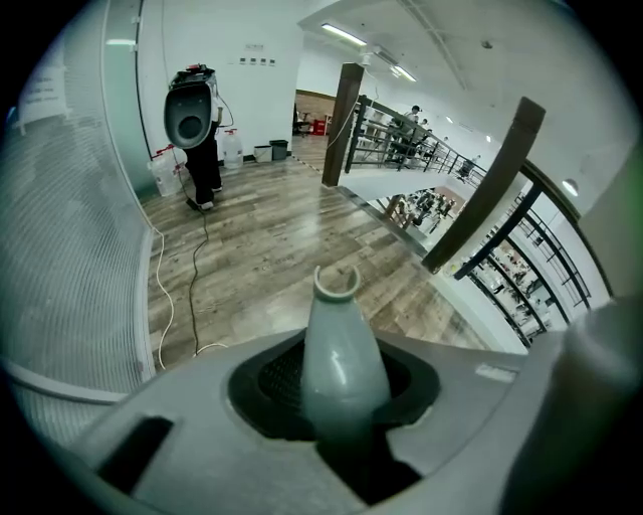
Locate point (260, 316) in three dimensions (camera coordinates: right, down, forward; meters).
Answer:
(-0.350, 0.324, 0.740)

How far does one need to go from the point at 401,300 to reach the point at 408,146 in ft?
9.873

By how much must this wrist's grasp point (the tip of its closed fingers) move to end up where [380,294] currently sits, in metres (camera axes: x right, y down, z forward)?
(0.341, 0.200, 0.835)

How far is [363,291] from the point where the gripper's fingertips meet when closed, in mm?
877

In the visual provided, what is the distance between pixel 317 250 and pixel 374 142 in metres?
3.446

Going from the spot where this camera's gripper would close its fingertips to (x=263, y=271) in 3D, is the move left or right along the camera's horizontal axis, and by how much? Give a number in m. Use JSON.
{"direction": "left", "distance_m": 0.407}

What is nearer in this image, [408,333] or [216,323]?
[216,323]

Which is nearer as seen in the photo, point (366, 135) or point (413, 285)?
point (413, 285)

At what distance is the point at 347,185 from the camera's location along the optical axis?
2.006m

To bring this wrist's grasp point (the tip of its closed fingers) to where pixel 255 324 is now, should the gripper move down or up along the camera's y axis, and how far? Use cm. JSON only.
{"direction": "down", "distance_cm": 30.4}

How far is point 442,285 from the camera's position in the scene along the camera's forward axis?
3.276ft

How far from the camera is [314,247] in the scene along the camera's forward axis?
111.6 centimetres

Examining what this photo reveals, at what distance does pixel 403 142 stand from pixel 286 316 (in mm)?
4089

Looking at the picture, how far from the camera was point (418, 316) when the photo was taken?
872 mm

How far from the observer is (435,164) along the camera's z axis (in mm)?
4172

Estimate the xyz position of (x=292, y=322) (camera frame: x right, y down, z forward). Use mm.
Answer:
(-177, 351, 750)

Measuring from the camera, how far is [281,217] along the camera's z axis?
1293 millimetres

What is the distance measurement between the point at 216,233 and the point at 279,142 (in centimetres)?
207.0

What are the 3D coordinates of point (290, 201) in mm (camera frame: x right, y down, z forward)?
(-366, -549, 1484)

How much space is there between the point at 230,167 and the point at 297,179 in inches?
45.43

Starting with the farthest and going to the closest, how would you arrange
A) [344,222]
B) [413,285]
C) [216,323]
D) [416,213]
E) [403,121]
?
1. [416,213]
2. [403,121]
3. [344,222]
4. [413,285]
5. [216,323]

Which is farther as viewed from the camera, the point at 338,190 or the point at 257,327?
the point at 338,190

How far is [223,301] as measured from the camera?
2.450 feet

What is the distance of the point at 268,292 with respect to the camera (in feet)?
2.746

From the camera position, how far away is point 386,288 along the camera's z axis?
3.216 ft

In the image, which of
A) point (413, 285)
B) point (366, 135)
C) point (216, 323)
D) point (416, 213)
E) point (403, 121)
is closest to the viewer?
point (216, 323)

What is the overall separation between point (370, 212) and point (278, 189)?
1066 millimetres
